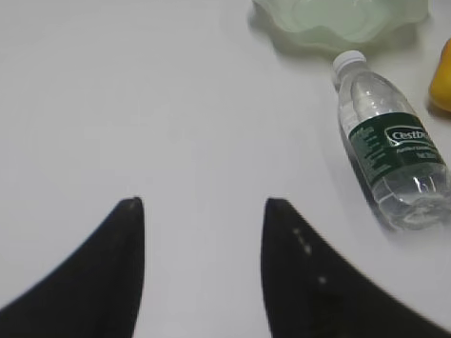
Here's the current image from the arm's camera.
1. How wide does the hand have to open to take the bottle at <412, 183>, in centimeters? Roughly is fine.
6
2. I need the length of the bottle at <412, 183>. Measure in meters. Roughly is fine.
0.18
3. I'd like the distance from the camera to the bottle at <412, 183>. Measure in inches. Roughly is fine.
13
